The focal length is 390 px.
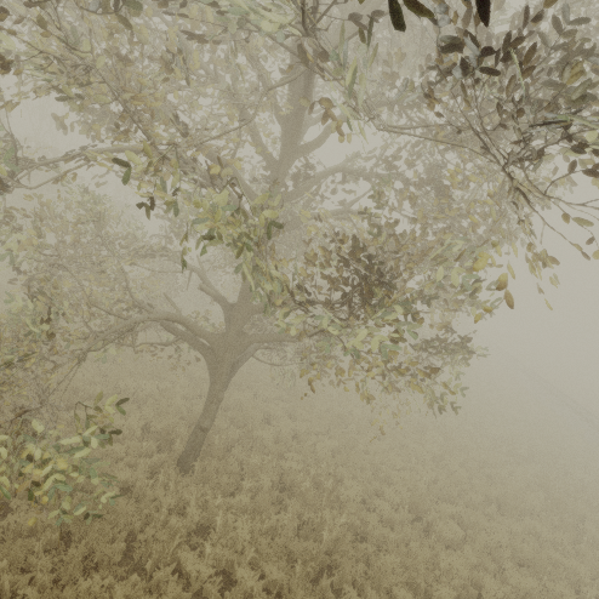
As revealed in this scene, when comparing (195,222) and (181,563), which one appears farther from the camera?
(181,563)

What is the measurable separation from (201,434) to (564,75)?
9076 millimetres

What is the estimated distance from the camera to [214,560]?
729 cm

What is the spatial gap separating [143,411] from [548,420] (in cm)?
2344

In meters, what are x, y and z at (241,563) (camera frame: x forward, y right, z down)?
(7.51, -1.02, 4.84)

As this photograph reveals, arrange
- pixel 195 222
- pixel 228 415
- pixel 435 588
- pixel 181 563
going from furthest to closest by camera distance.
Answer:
pixel 228 415 → pixel 435 588 → pixel 181 563 → pixel 195 222

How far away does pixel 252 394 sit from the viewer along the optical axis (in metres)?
14.4

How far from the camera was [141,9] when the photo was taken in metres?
3.56

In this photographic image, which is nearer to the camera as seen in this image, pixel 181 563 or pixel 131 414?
pixel 181 563

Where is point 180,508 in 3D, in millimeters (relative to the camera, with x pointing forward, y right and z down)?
(8396, -2402, 4259)

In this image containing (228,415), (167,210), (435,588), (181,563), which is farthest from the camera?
(228,415)

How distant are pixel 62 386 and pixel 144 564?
5.48 meters

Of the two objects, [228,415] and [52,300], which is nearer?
[52,300]

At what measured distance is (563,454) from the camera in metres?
17.9

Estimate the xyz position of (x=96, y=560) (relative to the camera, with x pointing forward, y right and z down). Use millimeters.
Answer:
(6459, -3093, 4007)

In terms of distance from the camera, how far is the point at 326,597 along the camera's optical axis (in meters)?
7.59

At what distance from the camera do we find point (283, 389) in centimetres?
1625

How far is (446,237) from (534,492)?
42.0 ft

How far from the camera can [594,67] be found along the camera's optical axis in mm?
3474

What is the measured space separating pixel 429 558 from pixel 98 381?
9.82 m

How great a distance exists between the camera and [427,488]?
12.3 meters

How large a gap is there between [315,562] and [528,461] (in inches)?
523
